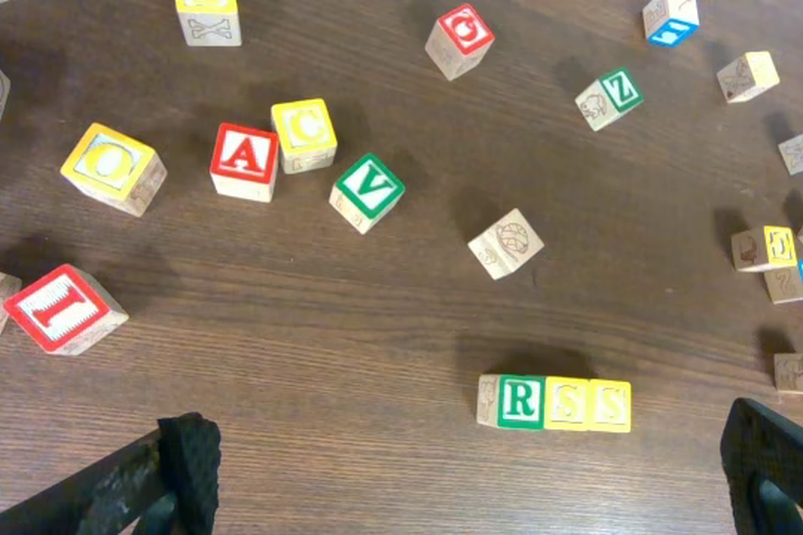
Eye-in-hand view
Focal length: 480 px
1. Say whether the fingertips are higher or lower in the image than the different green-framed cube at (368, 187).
lower
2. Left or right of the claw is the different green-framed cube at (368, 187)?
left
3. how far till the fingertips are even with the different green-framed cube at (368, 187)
195 millimetres
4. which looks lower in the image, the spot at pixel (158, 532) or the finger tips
the spot at pixel (158, 532)
